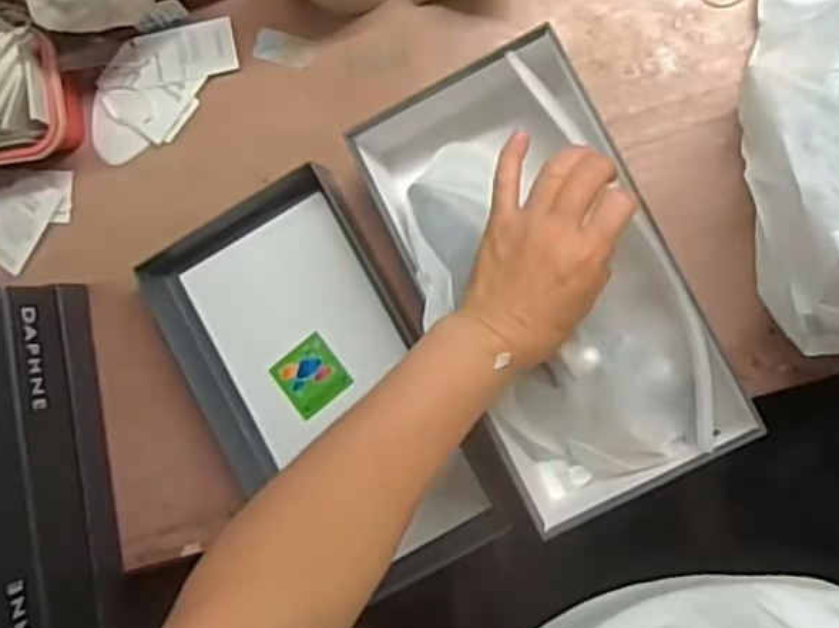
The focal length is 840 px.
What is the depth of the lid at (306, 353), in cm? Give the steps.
Edges: (223, 211), (412, 583)
Real span ≈ 31.4 cm
Span in the image = sqrt((412 - 223)^2 + (583 - 211)^2) = 417 px
Depth = focal length * real span / span in the image = 840 * 31.4 / 417 = 63.3 cm
